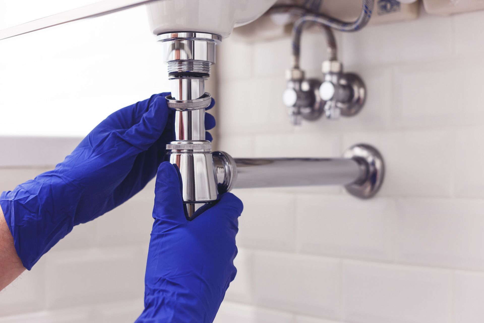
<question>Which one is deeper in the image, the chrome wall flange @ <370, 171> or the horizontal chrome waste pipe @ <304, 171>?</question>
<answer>the chrome wall flange</answer>
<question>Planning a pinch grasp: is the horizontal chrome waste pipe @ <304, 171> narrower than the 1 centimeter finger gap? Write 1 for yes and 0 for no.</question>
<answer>0</answer>
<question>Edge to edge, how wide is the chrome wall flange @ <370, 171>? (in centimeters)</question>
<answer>Looks like 6.9 centimeters.</answer>
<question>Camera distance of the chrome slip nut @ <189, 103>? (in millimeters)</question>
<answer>The chrome slip nut @ <189, 103> sits about 687 millimeters away.</answer>
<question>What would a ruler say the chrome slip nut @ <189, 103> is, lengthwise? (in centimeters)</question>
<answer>Around 4.4 centimeters long.</answer>
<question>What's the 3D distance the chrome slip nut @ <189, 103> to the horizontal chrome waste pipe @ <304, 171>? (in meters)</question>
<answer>It comes to 0.154 meters.</answer>
